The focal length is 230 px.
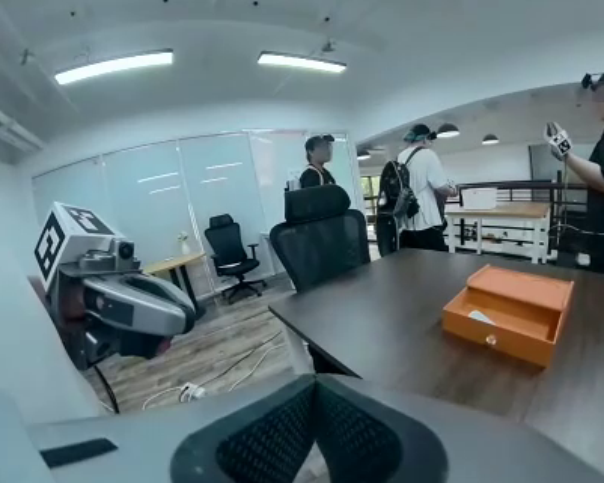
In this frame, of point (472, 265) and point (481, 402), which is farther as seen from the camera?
point (472, 265)

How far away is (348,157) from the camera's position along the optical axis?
467.8cm

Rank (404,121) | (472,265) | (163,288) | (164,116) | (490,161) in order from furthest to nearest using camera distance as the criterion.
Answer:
(490,161)
(404,121)
(164,116)
(472,265)
(163,288)

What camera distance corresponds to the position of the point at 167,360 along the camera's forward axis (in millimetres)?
1764

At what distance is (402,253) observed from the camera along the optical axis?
1086 mm

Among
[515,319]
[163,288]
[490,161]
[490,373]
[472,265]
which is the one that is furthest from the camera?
[490,161]

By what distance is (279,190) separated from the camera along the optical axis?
3966mm

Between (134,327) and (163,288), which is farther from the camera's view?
(163,288)

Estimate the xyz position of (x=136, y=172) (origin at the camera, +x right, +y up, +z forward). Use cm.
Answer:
(-238.2, 104.3, 286.9)

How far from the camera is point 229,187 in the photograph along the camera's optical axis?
355.0cm

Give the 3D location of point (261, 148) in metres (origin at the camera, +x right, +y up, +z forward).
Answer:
(-0.696, 1.603, 3.779)

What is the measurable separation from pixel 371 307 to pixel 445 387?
0.341m

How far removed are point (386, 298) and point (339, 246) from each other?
0.508m

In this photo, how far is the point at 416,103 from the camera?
3.199m

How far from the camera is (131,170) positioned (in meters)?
2.834

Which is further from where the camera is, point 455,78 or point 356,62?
point 356,62

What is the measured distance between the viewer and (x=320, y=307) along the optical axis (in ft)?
2.307

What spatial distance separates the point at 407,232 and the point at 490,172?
16.181 ft

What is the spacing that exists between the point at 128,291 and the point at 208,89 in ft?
13.699

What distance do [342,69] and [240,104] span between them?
1.723m

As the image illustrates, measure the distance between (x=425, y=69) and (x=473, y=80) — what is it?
82.1 centimetres

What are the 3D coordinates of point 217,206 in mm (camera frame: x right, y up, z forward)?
(-1316, 555, 3463)

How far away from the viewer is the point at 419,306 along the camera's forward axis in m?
0.581
